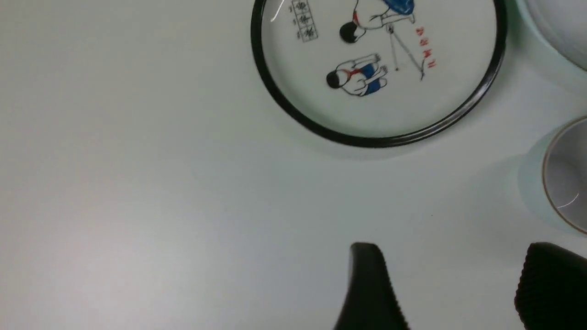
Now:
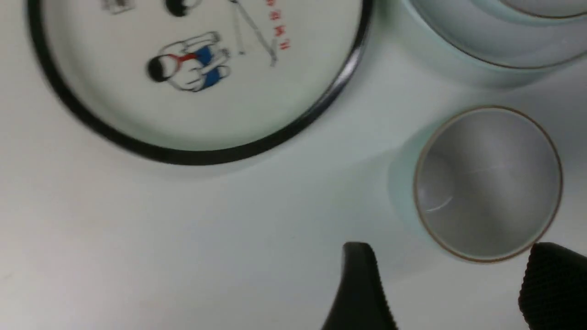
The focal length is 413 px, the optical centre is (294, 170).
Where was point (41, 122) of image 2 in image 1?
[251, 114]
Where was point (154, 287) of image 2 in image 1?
[317, 238]
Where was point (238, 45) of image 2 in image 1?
[394, 63]
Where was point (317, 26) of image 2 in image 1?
[460, 50]
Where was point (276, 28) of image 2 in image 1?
[425, 51]
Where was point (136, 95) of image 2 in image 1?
[318, 97]
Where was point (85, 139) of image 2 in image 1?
[279, 127]
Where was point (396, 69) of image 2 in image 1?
[527, 86]
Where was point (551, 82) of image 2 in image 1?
out of view
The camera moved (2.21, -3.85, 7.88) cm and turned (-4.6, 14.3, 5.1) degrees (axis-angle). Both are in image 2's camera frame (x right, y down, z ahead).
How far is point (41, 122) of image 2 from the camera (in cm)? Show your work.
Same point in image 1: (251, 114)
Lens distortion: small
With the camera's turn undone = (251, 114) rotated by (4.6, -14.3, -5.1) degrees = (133, 84)
Disparity in x = 133 - 41 = 92 px
Pixels from centre = 133 - 294 = -161 px
Depth = (focal length × move right - pixels from centre × move ahead) / disparity = (413 × 2.21 - (-161) × 7.88) / 92 = (912.73 - (-1268.68)) / 92 = 2181.41 / 92 = 23.7 cm
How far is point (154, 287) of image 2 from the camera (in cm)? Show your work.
Same point in image 1: (317, 238)
Lens distortion: small
With the camera's turn undone = (317, 238) rotated by (4.6, -14.3, -5.1) degrees = (218, 207)
Disparity in y = 207 - 287 = -80 px
Pixels from centre = 207 - 170 = 37 px
Depth = (focal length × move down - pixels from centre × move ahead) / disparity = (413 × (-3.85) - 37 × 7.88) / (-80) = (-1590.05 - 291.56) / (-80) = -1881.61 / (-80) = 23.5 cm
